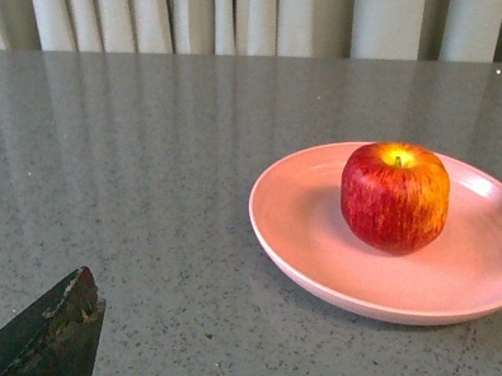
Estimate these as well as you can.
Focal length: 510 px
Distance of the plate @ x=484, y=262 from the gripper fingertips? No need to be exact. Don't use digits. Twenty-seven centimetres.
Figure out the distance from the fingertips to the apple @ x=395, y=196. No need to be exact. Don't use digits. Twenty-two centimetres.
